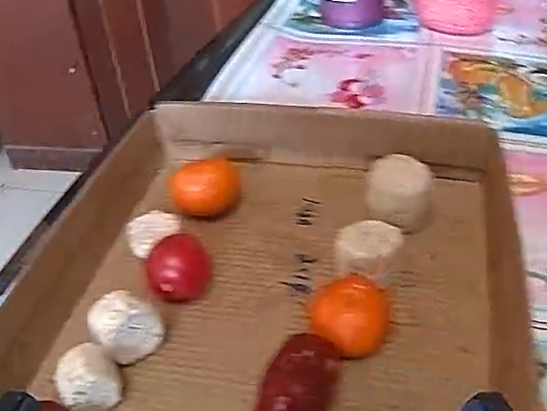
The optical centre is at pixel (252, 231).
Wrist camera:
**Question:** Relative to the camera, where is the red date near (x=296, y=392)? Axes are x right, y down, z forward; units are centimetres.
**Answer:** (1.5, 5.6, 20.4)

